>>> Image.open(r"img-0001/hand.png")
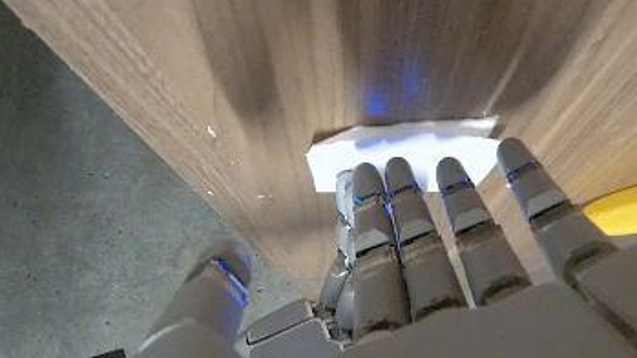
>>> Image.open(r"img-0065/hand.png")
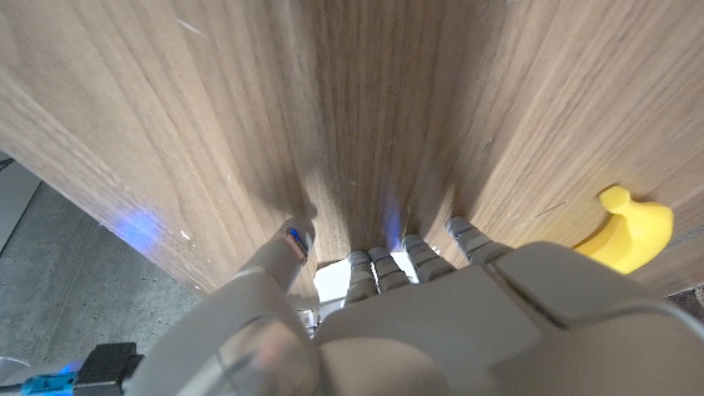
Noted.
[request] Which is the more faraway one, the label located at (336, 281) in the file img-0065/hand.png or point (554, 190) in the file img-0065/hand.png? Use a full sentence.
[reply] Of the two, the label located at (336, 281) in the file img-0065/hand.png and point (554, 190) in the file img-0065/hand.png, the farther is the label located at (336, 281) in the file img-0065/hand.png.
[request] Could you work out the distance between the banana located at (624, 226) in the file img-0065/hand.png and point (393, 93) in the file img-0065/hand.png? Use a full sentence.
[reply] The straight-line distance between the banana located at (624, 226) in the file img-0065/hand.png and point (393, 93) in the file img-0065/hand.png is 16.8 cm.
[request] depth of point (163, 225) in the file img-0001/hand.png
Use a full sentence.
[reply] Point (163, 225) in the file img-0001/hand.png has a depth from the camera of 98.0 cm.
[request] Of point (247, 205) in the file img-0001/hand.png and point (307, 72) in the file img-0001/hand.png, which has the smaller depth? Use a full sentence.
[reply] Of point (247, 205) in the file img-0001/hand.png and point (307, 72) in the file img-0001/hand.png, nearest the camera position is point (307, 72) in the file img-0001/hand.png.
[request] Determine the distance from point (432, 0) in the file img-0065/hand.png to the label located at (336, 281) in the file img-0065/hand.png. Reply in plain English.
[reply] Straight-line distance, point (432, 0) in the file img-0065/hand.png to the label located at (336, 281) in the file img-0065/hand.png: 15.5 cm.
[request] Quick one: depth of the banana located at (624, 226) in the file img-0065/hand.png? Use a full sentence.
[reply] The distance between the lens and the banana located at (624, 226) in the file img-0065/hand.png is 16.3 cm.
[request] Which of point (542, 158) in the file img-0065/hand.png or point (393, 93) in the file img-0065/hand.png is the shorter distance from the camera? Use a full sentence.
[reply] Between point (393, 93) in the file img-0065/hand.png and point (542, 158) in the file img-0065/hand.png, the nearer to the camera turns out to be point (393, 93) in the file img-0065/hand.png.
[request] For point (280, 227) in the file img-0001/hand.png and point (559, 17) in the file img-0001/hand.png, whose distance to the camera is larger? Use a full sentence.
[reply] Of point (280, 227) in the file img-0001/hand.png and point (559, 17) in the file img-0001/hand.png, the one with the larger depth is point (280, 227) in the file img-0001/hand.png.
